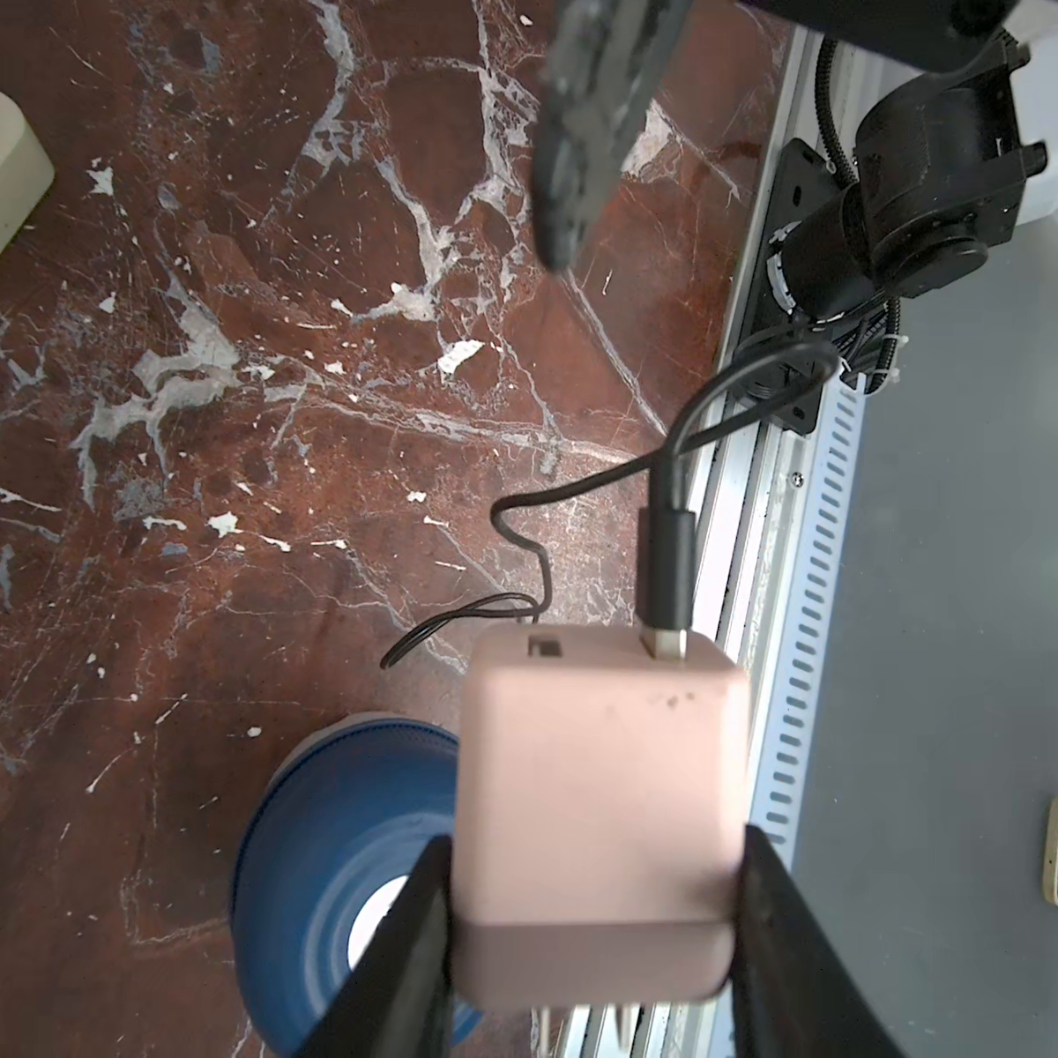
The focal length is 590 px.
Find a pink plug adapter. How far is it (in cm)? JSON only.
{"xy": [603, 740], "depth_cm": 7.9}
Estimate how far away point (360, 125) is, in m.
0.30
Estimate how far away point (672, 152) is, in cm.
38.8
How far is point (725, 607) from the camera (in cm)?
36.5
